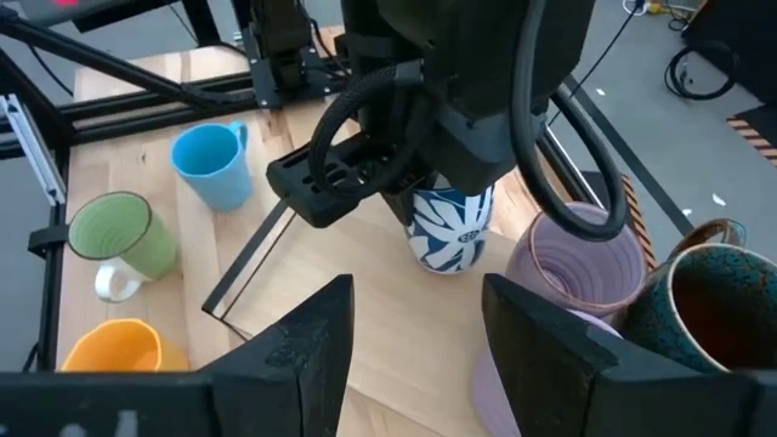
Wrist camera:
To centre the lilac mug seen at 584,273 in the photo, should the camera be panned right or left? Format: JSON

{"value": "right"}

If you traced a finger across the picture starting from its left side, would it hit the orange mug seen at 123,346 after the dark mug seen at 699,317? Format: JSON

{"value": "no"}

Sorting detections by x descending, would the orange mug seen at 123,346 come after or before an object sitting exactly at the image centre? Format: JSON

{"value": "after"}

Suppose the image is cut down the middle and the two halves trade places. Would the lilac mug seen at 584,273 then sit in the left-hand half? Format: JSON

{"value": "yes"}

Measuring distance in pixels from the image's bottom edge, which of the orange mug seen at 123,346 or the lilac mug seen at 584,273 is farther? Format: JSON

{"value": "the lilac mug"}

